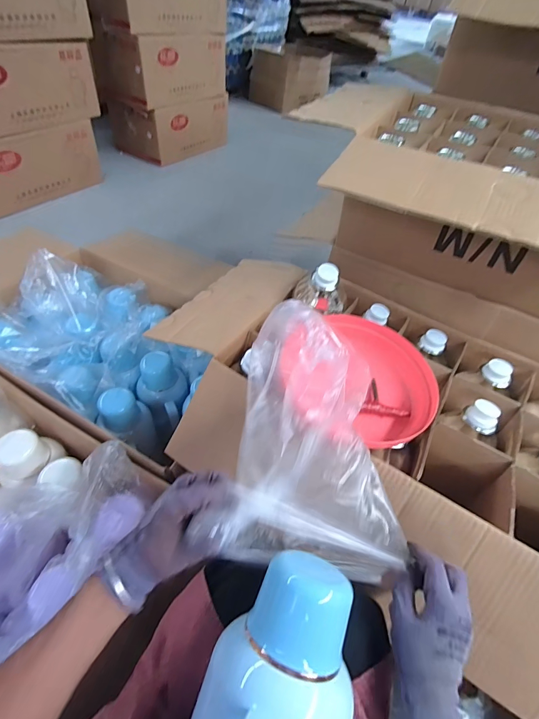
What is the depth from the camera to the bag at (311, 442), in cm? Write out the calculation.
Opposite edges: (292, 299), (292, 549)
Actual span across the line of sight ≈ 29.5 cm
Span in the image = 549 − 299 = 250 px
Focal length ≈ 360 px
Distance from the camera = focal length × actual span / span in the image = 360 × 29.5 / 250 = 42.5 cm
